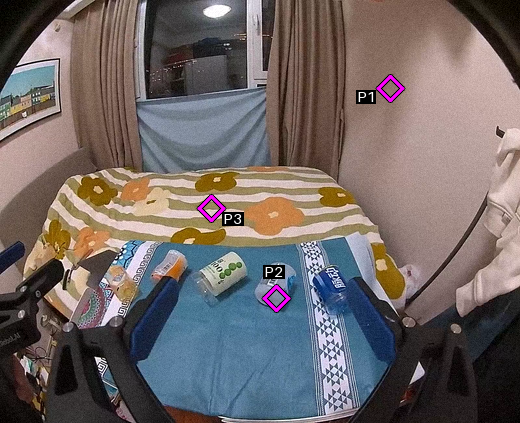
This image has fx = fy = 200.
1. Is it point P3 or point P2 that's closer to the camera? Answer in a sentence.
I'd say point P2.
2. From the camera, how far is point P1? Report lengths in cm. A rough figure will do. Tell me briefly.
Somewhere near 68 centimetres.
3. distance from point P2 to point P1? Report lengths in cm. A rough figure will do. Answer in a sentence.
I'd say 109 centimetres.
